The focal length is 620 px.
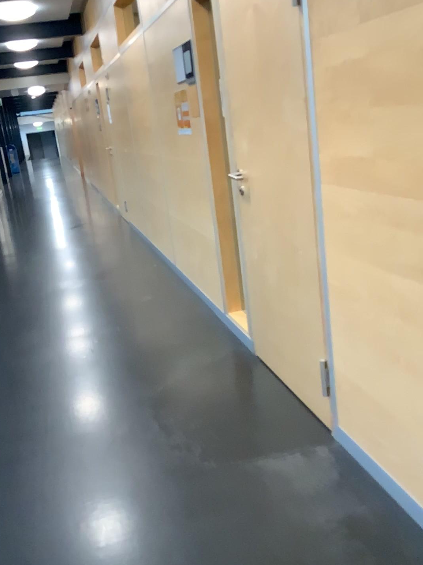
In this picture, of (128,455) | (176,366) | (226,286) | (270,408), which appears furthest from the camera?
(226,286)

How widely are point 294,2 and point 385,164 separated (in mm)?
773

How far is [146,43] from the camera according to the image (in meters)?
4.75

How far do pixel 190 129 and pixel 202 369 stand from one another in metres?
1.61

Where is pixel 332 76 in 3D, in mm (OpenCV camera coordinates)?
(397, -677, 2055)

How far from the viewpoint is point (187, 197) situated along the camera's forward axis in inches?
174

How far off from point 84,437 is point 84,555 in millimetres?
835

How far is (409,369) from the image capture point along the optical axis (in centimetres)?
193

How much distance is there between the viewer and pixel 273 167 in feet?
8.90

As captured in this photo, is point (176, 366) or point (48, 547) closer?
point (48, 547)

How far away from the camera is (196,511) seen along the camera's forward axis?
2234mm

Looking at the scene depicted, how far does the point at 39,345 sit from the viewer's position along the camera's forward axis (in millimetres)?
4119

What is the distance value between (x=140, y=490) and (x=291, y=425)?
0.74m

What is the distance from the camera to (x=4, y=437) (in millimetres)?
2945

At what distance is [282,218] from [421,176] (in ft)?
3.61

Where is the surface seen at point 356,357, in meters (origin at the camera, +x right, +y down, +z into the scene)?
(0.53, 0.27, 2.30)

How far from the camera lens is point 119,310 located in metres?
4.67

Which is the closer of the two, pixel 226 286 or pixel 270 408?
pixel 270 408

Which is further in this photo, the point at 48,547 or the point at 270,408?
the point at 270,408

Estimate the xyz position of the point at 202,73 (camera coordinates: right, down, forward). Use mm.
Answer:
(-54, -1246, 3708)

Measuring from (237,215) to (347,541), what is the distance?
74.9 inches

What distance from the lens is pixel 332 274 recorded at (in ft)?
7.78

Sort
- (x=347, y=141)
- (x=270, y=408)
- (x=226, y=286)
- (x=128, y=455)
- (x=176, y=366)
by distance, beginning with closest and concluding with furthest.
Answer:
(x=347, y=141), (x=128, y=455), (x=270, y=408), (x=176, y=366), (x=226, y=286)
